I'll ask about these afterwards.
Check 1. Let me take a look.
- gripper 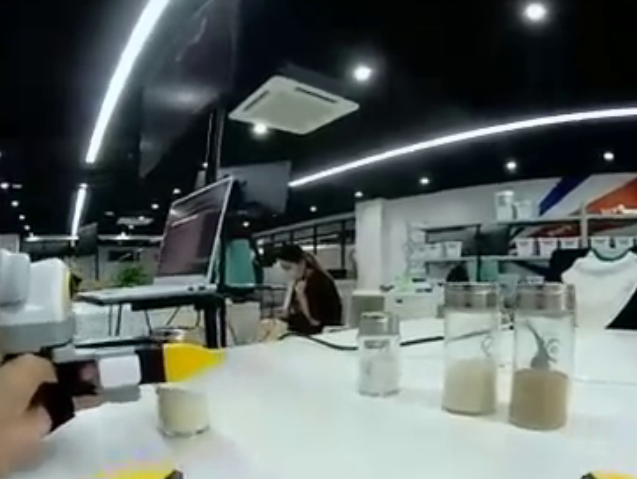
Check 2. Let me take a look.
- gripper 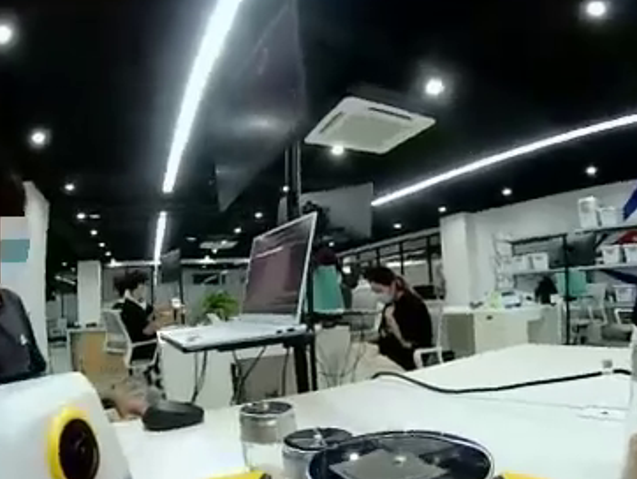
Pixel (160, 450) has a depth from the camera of 0.38 meters.
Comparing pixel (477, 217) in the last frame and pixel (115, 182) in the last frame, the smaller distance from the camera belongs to pixel (115, 182) in the last frame.
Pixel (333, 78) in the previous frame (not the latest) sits 3.26 meters from the camera.
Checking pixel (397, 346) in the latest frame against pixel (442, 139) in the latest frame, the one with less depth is pixel (397, 346) in the latest frame.
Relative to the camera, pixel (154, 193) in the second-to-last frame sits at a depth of 5.71 meters.
